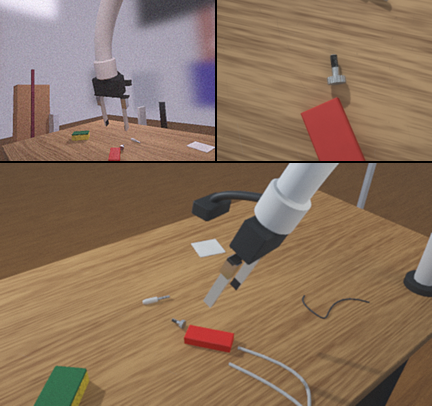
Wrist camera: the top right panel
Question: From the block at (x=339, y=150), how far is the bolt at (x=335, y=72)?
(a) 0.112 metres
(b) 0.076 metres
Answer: b

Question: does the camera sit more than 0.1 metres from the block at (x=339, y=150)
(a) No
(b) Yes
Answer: b

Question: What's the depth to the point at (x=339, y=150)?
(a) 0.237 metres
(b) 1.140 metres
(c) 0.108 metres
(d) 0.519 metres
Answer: a

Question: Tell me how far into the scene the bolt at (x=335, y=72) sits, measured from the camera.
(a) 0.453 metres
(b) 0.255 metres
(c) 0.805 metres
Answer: b

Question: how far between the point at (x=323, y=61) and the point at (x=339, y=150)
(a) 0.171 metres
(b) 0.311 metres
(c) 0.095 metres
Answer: c

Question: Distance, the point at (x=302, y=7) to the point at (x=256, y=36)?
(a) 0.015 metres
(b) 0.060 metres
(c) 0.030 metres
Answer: b

